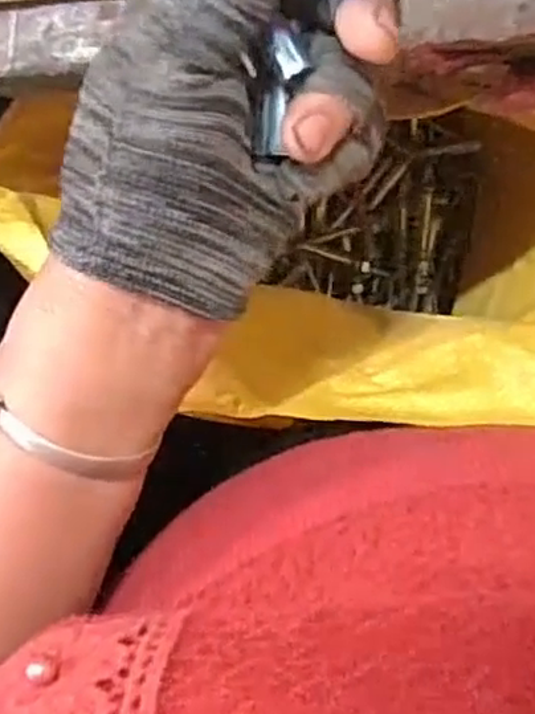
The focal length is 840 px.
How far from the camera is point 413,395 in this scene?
35.9 centimetres

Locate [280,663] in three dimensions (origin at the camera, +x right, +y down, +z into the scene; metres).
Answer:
(0.003, 0.074, 0.224)

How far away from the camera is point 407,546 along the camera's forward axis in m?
0.28

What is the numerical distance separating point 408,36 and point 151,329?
0.15 m

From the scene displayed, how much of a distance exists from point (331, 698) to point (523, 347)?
7.61 inches

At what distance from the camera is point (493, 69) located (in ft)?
1.06

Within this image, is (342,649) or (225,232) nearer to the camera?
(342,649)

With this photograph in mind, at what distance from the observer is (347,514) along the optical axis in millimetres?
295

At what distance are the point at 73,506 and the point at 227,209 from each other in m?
0.11

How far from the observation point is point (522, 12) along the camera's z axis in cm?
29.5

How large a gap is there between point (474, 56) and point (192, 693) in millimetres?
240

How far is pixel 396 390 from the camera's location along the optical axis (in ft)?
1.18

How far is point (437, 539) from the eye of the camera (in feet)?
0.92

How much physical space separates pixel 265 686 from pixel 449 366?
18.3 centimetres

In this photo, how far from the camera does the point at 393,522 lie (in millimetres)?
289

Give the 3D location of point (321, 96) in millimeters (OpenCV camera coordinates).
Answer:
(16, -77, 238)

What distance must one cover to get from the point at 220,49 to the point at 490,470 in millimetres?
170

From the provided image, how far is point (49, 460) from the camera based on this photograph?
26.7cm

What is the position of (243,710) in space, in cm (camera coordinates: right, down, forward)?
(-0.6, 8.0, 21.0)
